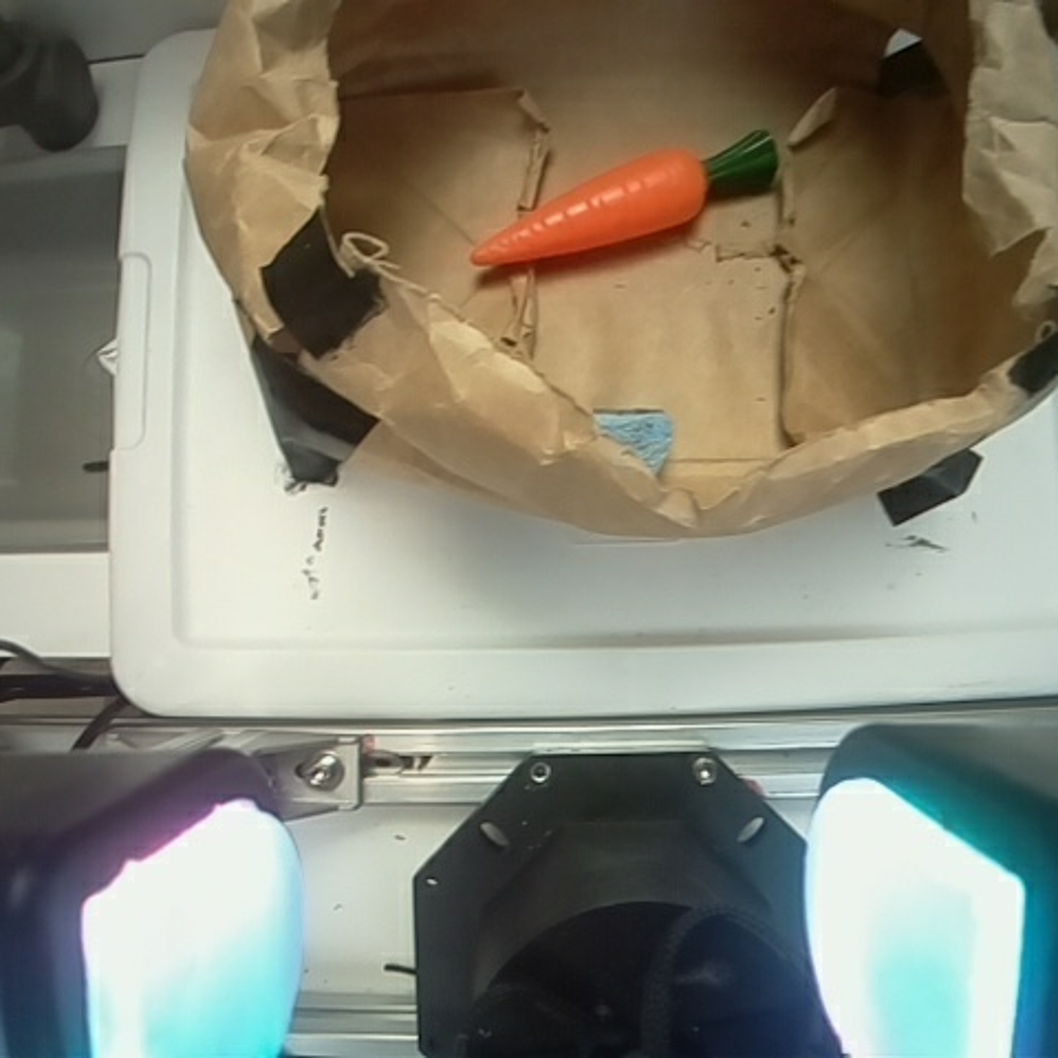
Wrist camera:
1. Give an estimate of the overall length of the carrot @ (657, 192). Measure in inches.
approximately 4.7 inches
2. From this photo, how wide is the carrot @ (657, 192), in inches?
approximately 1.0 inches
